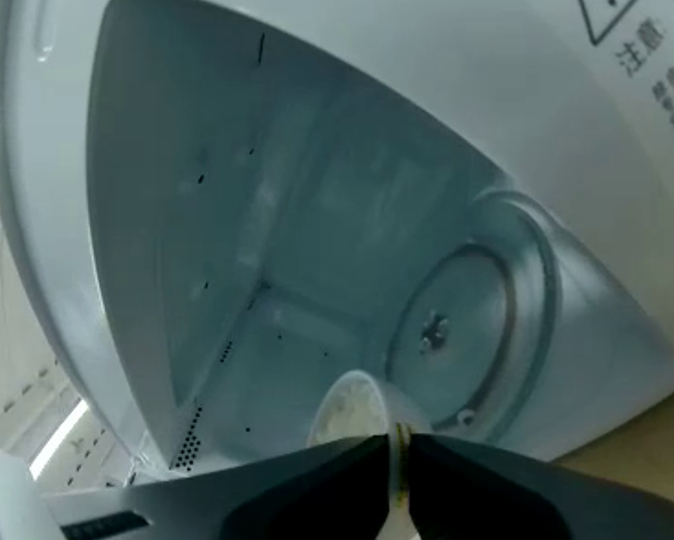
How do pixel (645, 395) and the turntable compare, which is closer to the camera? Pixel (645, 395)
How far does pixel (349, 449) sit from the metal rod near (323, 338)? Not in the image
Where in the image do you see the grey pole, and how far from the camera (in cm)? Not in view
